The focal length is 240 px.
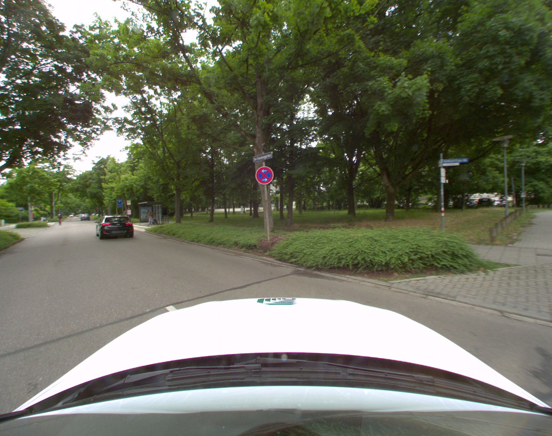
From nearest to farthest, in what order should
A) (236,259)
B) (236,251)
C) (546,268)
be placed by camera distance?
(546,268)
(236,259)
(236,251)

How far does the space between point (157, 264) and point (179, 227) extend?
28.9ft

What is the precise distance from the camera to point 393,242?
5803mm

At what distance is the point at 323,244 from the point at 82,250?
1084 cm

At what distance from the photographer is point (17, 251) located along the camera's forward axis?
1111 cm

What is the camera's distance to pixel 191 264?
7.09 meters

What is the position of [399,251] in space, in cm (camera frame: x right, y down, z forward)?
(276, 73, 541)

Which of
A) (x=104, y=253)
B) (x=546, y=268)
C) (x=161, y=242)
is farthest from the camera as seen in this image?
(x=161, y=242)

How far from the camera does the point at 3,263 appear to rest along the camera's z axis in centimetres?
834

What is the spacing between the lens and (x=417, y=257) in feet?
18.2

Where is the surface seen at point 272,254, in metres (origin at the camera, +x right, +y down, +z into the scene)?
(-0.11, 1.12, 7.52)

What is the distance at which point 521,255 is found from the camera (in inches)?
250

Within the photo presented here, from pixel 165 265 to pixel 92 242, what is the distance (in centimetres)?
942

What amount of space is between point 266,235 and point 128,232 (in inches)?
394

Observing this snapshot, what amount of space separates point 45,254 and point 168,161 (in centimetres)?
887

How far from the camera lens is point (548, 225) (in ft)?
37.6

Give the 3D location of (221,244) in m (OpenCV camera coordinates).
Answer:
(-2.27, 1.09, 9.92)

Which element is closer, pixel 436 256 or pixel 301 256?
pixel 436 256

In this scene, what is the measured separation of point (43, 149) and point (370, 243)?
20.8 m

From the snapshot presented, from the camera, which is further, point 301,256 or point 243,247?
point 243,247

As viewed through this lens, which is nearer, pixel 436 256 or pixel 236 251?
pixel 436 256

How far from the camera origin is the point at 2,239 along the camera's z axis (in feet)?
41.6

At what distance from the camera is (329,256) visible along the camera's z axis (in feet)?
19.6
